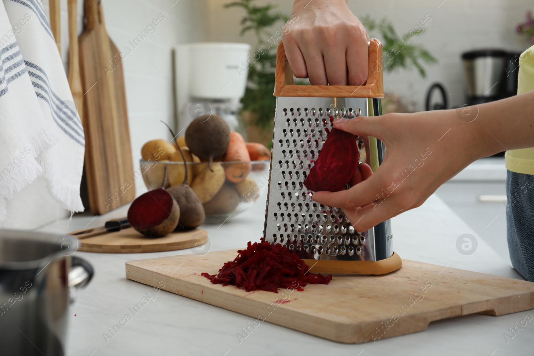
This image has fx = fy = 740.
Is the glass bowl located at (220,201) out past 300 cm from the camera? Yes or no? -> no
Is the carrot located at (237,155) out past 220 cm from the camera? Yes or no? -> no
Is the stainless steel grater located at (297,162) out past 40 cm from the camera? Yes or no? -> yes
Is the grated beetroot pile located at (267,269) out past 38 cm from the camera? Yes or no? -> yes
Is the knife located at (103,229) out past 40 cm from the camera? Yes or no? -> yes
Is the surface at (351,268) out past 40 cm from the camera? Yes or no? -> yes
